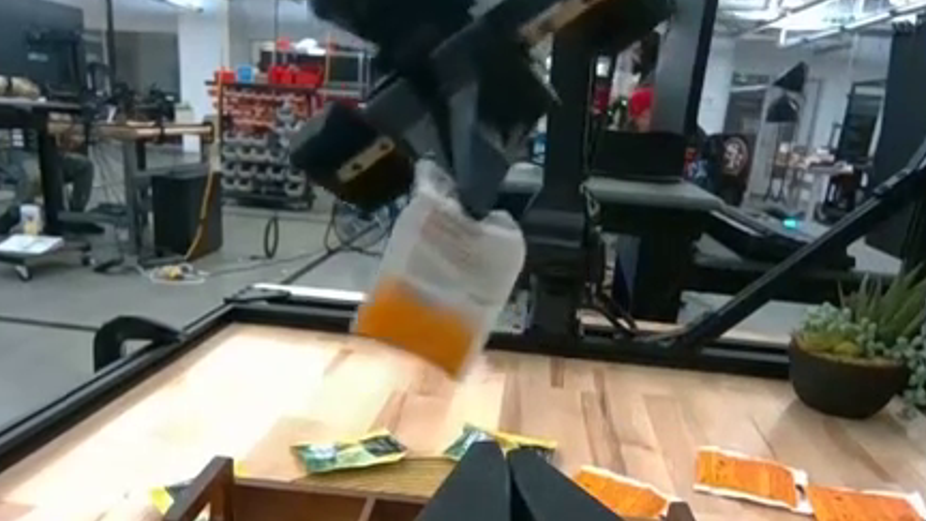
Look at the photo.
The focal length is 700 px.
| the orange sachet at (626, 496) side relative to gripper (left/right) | right |
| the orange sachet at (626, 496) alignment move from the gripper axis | 12.4 centimeters to the right; 22.5 centimeters down |
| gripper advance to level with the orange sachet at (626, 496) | 36.5 centimeters |
